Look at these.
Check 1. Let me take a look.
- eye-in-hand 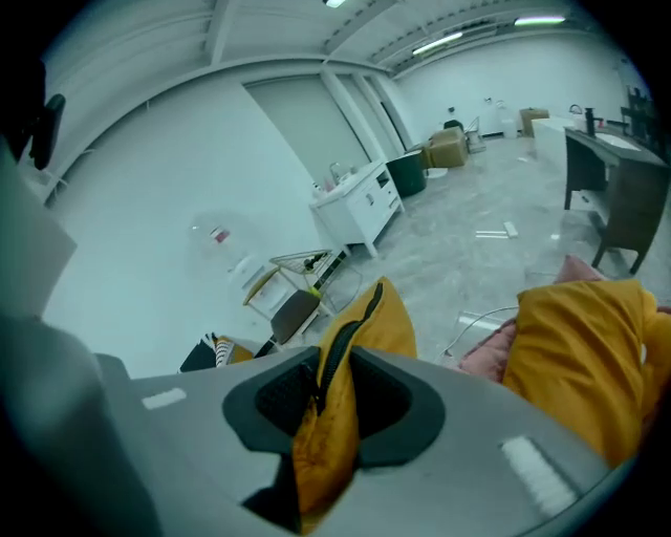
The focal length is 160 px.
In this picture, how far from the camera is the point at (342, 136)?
That's 6.9 ft.
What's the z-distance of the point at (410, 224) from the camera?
Its depth is about 5.9 ft.
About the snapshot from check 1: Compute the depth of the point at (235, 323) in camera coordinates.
Looks like 4.3 ft.
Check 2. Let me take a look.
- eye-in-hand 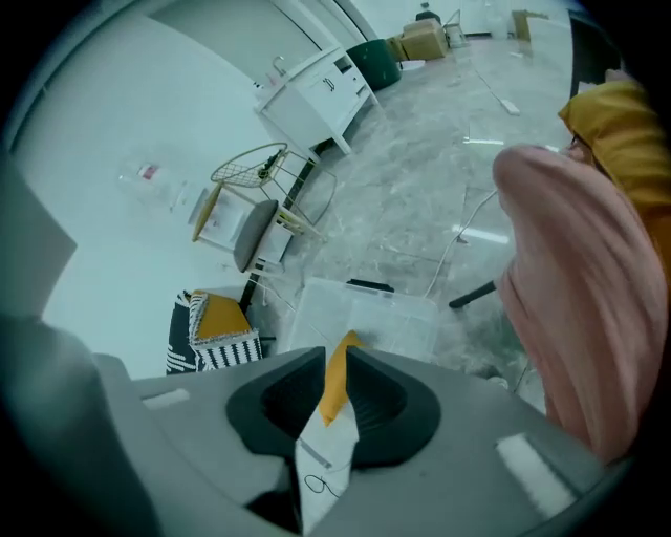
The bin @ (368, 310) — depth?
It's 2.2 ft away.
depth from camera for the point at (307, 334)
Roughly 1.8 ft from the viewpoint.
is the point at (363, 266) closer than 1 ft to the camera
No.
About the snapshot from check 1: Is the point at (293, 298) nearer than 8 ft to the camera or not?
Yes.
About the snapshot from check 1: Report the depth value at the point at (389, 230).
Somewhere near 6.5 ft.
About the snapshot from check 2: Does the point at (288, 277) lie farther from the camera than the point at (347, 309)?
Yes.
